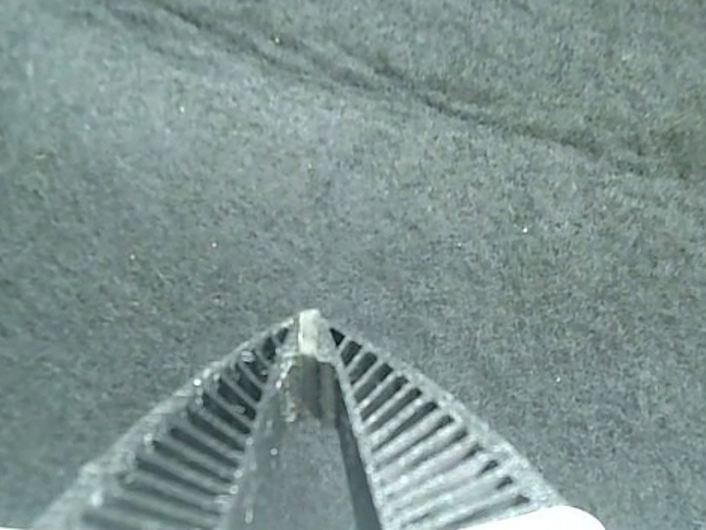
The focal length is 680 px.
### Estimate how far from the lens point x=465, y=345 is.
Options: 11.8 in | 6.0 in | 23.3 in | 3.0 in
6.0 in

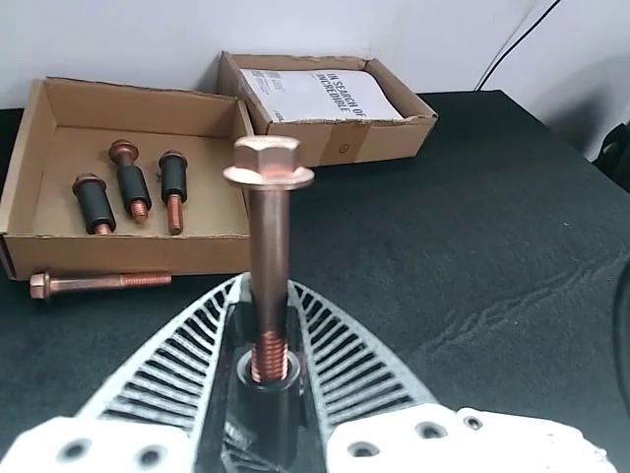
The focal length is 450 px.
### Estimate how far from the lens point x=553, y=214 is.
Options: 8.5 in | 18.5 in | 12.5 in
18.5 in

